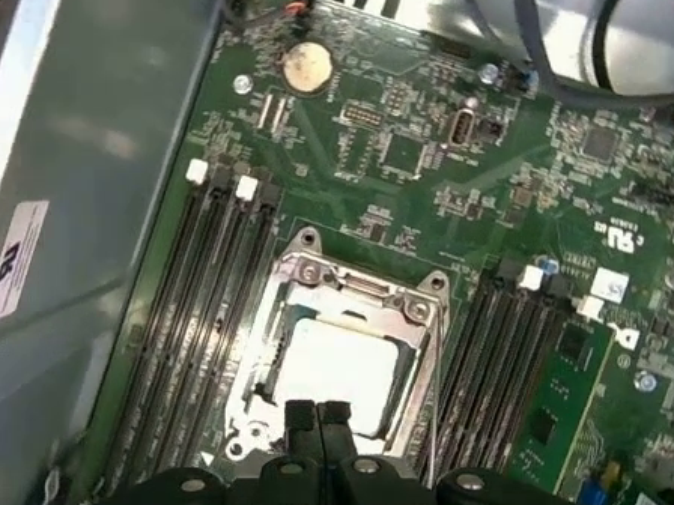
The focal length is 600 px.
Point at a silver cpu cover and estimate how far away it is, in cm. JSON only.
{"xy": [340, 332], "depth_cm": 23.9}
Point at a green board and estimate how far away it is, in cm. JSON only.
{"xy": [548, 184], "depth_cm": 24.2}
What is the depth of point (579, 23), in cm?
25.3
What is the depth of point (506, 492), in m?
0.10
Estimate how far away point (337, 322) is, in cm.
24.1
